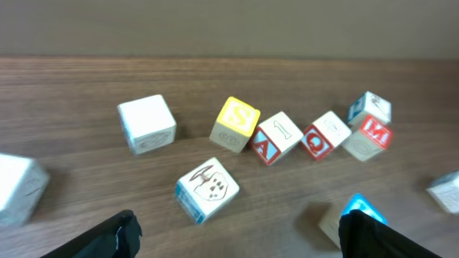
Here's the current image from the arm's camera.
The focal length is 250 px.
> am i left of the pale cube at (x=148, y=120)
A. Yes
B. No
B. No
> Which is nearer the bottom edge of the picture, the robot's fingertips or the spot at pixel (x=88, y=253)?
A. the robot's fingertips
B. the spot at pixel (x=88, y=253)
B. the spot at pixel (x=88, y=253)
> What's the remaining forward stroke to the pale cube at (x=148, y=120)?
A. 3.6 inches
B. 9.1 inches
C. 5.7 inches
A. 3.6 inches
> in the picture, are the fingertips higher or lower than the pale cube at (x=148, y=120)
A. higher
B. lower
B. lower
